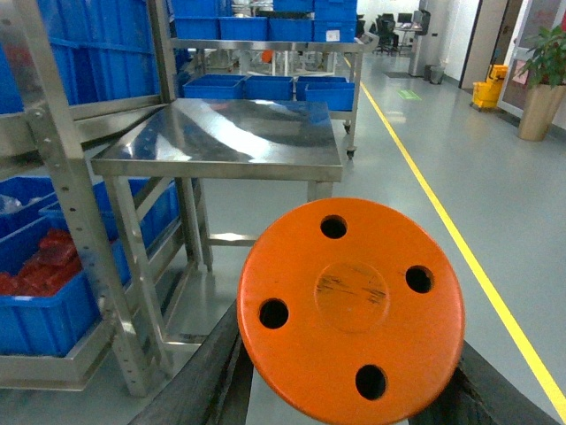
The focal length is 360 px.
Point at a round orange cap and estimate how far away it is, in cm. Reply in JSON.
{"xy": [350, 305], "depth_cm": 6.7}
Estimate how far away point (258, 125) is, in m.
1.03
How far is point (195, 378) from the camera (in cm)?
6.4
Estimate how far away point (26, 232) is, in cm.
112.1
